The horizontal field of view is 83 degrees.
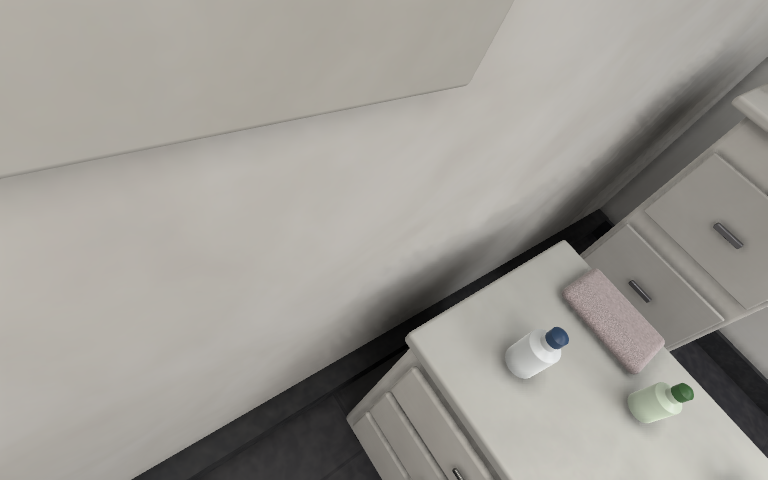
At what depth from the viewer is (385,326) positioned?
1.623m

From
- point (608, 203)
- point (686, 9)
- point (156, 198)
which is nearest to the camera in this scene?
point (156, 198)

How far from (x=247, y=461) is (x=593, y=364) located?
1.113 meters

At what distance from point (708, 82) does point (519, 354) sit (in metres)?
1.329

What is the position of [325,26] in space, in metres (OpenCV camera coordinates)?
(-0.041, -0.148, 0.303)

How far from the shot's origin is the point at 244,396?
1.220m

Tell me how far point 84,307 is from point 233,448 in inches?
39.98

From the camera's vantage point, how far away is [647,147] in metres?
1.907

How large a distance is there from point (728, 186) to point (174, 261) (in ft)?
4.701

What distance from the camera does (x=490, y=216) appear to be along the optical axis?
1.245 meters

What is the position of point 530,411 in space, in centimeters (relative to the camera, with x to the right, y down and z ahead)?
(32.6, 38.1, 97.0)

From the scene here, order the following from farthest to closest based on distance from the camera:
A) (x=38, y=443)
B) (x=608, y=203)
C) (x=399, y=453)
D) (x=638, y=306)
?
(x=608, y=203)
(x=638, y=306)
(x=399, y=453)
(x=38, y=443)

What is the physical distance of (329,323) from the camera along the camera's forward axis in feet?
3.741

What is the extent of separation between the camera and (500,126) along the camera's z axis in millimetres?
777

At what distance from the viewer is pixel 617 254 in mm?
1559

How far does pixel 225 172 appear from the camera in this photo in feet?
1.483

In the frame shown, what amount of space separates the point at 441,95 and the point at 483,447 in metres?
0.716

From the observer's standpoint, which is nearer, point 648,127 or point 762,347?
point 648,127

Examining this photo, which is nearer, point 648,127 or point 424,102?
point 424,102

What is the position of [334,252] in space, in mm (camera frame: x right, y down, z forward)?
(-89, 23, 787)

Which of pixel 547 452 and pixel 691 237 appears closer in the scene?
pixel 547 452

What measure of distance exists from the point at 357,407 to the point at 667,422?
86.4cm

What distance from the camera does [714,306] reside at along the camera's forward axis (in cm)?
138.3
